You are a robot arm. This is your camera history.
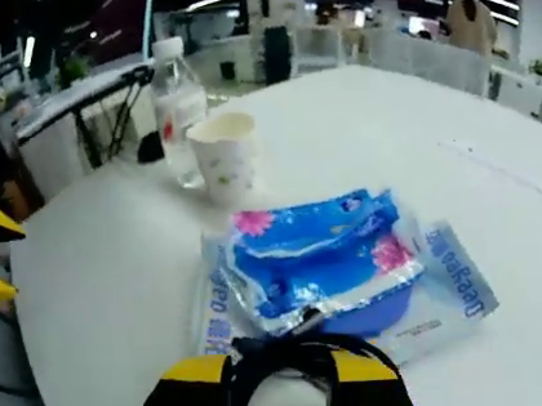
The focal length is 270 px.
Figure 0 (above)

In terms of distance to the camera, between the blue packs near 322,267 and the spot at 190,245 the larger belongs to the spot at 190,245.
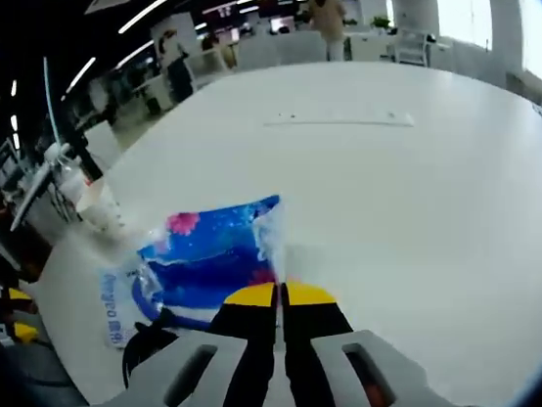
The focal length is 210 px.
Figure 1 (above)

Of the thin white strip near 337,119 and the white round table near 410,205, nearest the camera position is the white round table.
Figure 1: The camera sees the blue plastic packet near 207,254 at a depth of 14 centimetres.
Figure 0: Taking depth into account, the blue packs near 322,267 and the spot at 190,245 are 13 centimetres apart.
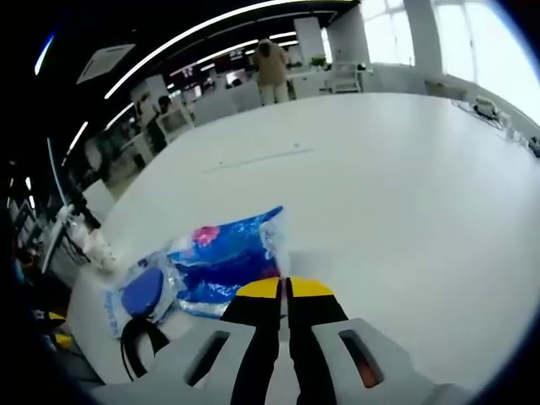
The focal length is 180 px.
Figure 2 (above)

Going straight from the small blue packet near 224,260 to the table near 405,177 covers 30 centimetres.
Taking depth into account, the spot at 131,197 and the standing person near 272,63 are 244 centimetres apart.
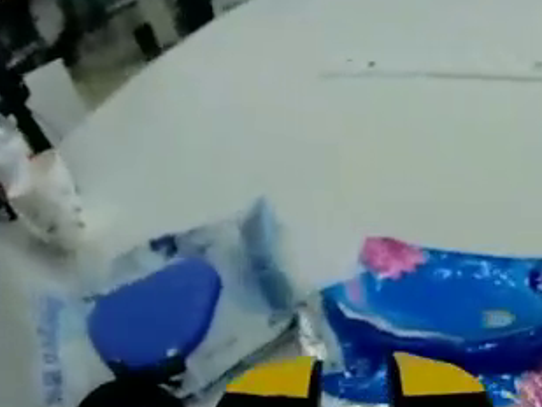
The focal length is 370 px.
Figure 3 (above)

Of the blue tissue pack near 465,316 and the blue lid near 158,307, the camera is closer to the blue tissue pack.
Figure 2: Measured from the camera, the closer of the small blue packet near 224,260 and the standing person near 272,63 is the small blue packet.
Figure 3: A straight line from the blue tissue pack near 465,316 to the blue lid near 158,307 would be 18 centimetres long.
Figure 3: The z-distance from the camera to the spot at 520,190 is 21 centimetres.
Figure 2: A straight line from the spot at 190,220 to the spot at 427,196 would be 41 centimetres long.
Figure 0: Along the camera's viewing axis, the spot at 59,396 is 12 centimetres out.
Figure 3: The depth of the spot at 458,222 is 21 centimetres.
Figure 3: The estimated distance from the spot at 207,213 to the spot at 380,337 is 18 centimetres.
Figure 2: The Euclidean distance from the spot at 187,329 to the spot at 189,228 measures 18 centimetres.
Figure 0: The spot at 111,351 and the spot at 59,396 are 7 centimetres apart.
